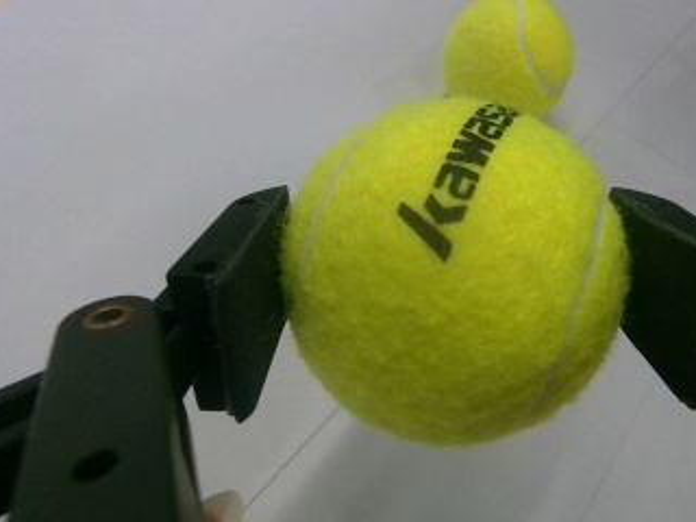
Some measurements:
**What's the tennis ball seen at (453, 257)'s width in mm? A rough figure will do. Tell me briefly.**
Around 66 mm, I'd say.

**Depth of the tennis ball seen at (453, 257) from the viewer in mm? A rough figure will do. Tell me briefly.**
It's about 78 mm away.

